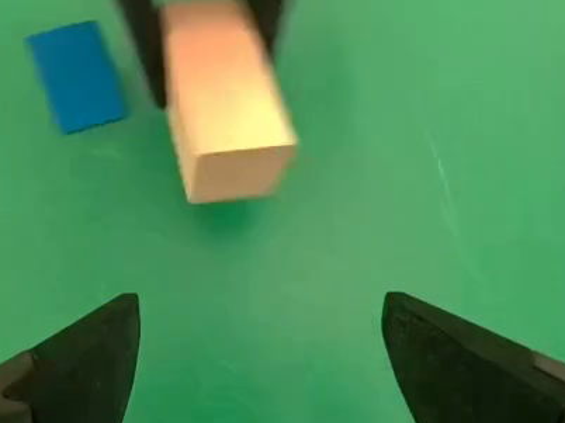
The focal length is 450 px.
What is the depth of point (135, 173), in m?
0.198
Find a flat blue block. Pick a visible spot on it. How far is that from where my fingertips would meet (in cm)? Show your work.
Where the fingertips would meet: pixel (259, 309), depth ≈ 10.9 cm
Flat blue block: pixel (79, 75), depth ≈ 19.3 cm
Forward = object depth - fingertip depth = 19.3 - 10.9 = 8.4 cm
Right of the fingertips ≈ -6.9 cm
Down from the fingertips ≈ -8.6 cm
Straight-line distance = √(forward² + right² + down²) = √(8.4² + (-6.9)² + (-8.6)²) = 13.9 cm
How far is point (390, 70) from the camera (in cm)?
20.7
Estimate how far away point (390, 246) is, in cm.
18.4
